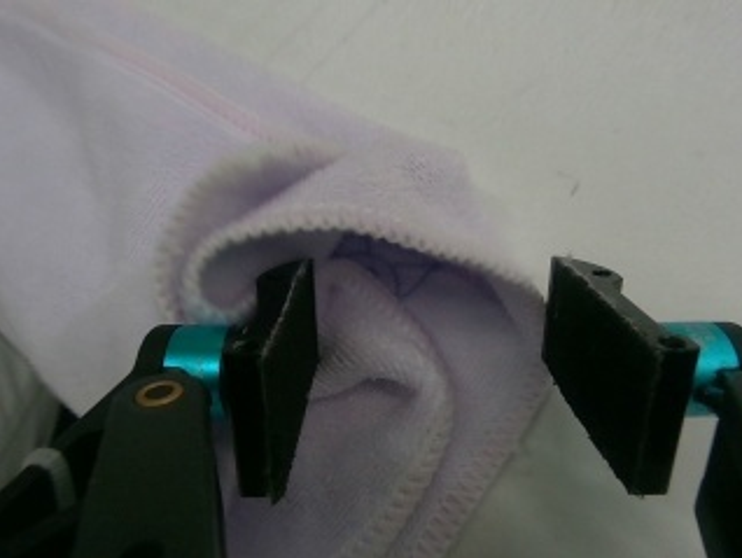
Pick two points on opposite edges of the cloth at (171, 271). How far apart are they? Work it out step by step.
Physical size ≈ 11.0 cm
Endpoints: (58, 395), (326, 103)
Apparent size = sqrt((326 - 58)^2 + (395 - 103)^2) = 396 px
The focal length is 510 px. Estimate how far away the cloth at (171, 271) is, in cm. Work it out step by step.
Distance from the camera = focal length * physical size / apparent size = 510 * 11.0 / 396 = 14.2 cm
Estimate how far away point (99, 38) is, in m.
0.185
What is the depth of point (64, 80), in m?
0.178
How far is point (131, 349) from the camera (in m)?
0.116
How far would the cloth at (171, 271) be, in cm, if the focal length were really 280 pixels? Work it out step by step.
Distance from the camera = focal length * physical size / apparent size = 280 * 11.0 / 396 = 7.8 cm
